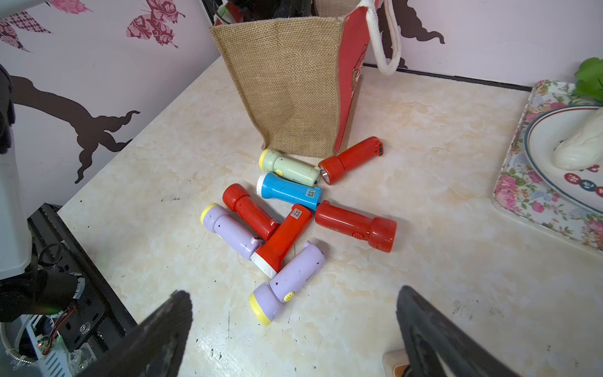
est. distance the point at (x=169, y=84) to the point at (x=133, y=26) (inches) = 6.3
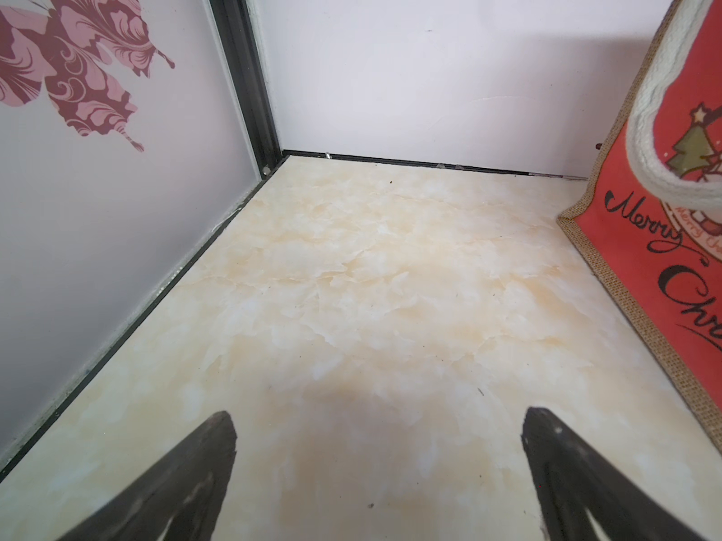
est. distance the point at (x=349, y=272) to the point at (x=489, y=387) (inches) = 5.4
